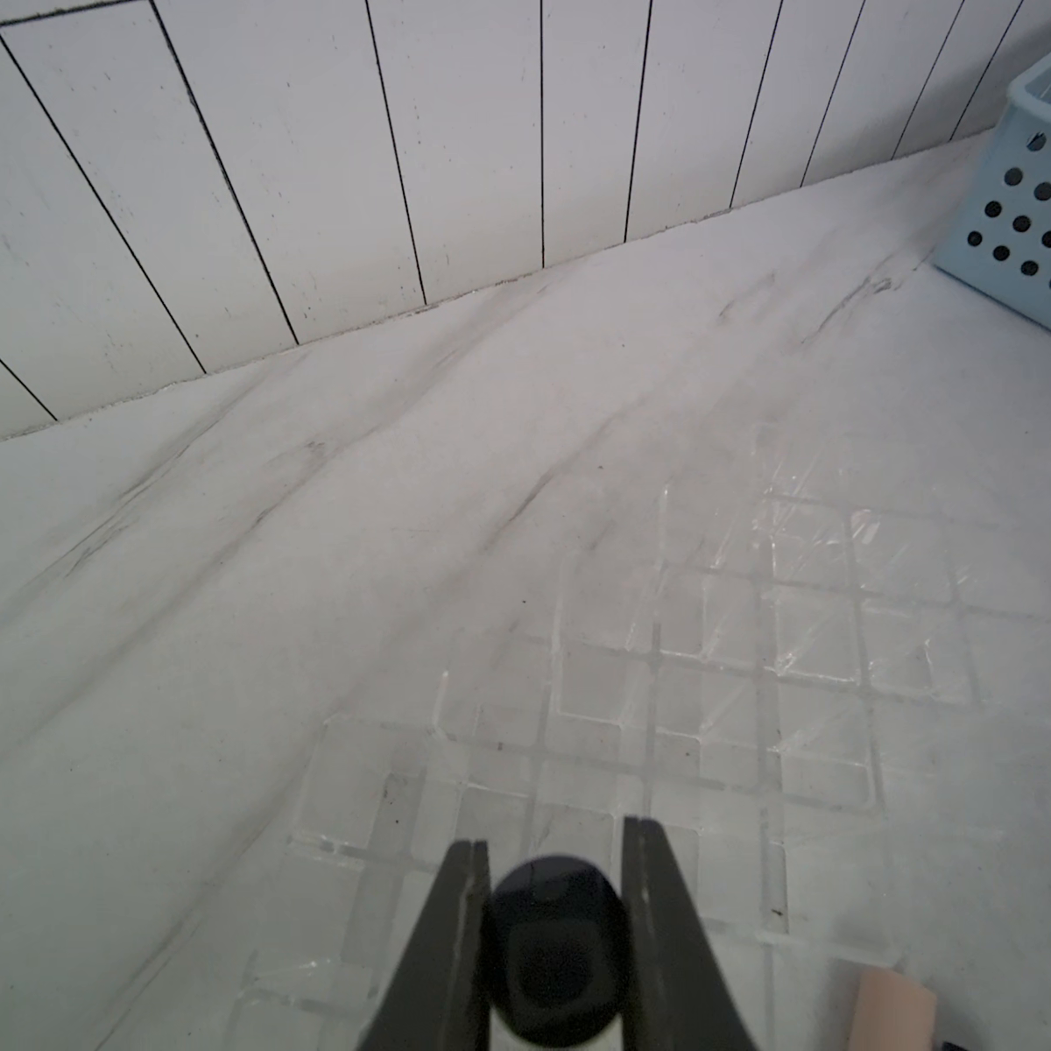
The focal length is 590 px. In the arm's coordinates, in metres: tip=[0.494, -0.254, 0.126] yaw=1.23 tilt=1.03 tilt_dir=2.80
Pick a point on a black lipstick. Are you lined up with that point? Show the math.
Black lipstick: at (553, 956)
Where the gripper would land if it went straight down: (519, 862)
Offset right in the picture ~ 0.004 m
Offset up in the picture ~ -0.011 m
Picture right, in the arm's axes = (cos(yaw), sin(yaw)) = (cos(1.23), sin(1.23)) = (0.334, 0.942)
Picture up, in the arm's axes = (-sin(yaw), cos(yaw)) = (-0.942, 0.334)
Move = offset right * picture right + offset up * picture up = 0.004 * (0.334, 0.942) + (-0.011) * (-0.942, 0.334) = (0.012, 0.000) m
Goal = tip + move = (0.494, -0.254) + (0.012, 0.000) = (0.506, -0.254) m
Distance to move = sqrt(0.012**2 + 0.000**2) = 0.012 m
Lined up (within 0.02 m)? 0.012 < 0.02, so yes
